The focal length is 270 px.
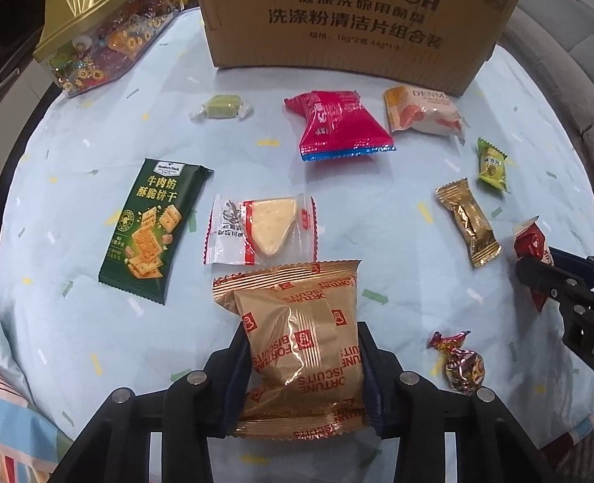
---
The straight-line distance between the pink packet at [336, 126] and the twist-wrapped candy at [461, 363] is fifteen centimetres.
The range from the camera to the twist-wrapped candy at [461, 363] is eleven centimetres.
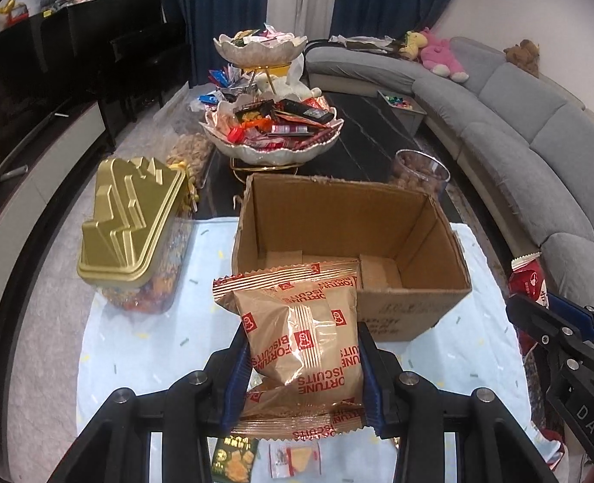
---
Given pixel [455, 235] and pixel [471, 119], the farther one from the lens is pixel [471, 119].
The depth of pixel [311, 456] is twenty-three centimetres.
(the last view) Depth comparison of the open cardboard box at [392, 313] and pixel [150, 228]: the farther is pixel [150, 228].
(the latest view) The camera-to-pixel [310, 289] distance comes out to ten centimetres.
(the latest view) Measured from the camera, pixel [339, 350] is eight centimetres away.
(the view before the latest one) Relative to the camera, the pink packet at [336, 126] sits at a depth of fourteen centimetres.
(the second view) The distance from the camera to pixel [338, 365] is eight centimetres.
